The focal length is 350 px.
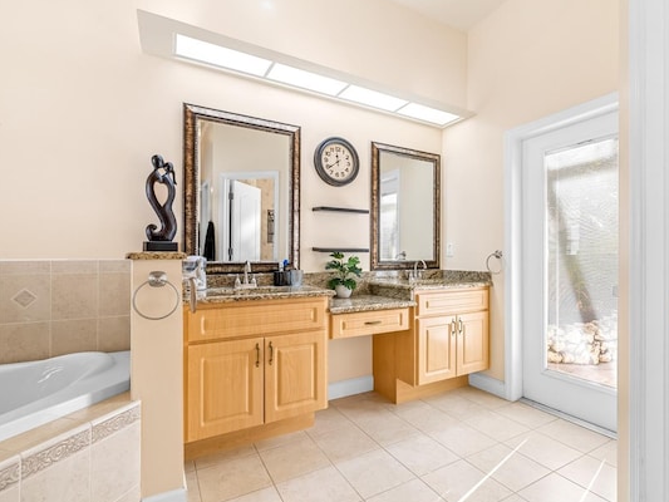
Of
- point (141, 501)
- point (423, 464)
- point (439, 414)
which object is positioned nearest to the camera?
point (141, 501)

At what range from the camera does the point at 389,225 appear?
298 centimetres

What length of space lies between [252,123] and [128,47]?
2.58 feet

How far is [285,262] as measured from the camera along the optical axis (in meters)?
2.53

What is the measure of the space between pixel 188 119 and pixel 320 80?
954 mm

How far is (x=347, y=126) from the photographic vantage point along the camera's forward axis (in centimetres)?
284

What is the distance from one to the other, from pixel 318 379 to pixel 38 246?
5.55 feet

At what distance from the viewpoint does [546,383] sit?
8.04 ft

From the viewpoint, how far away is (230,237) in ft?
7.88

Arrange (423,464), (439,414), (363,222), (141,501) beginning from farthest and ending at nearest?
1. (363,222)
2. (439,414)
3. (423,464)
4. (141,501)

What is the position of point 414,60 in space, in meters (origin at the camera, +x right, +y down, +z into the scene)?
(0.67, -1.55, 2.80)

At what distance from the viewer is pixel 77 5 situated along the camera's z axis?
6.70 ft

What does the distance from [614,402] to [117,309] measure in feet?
9.98

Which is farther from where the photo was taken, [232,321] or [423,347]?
[423,347]

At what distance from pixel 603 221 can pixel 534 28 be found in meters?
1.54

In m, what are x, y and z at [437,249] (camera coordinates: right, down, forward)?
(0.99, -0.02, 3.21)

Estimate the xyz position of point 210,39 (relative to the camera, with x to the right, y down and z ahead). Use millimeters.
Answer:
(-717, -1238, 2102)

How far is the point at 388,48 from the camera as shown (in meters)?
2.68

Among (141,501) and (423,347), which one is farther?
(423,347)

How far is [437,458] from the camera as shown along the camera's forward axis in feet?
6.14

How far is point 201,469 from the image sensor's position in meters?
1.88

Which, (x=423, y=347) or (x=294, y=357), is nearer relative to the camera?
(x=294, y=357)

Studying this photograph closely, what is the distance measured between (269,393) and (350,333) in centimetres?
64
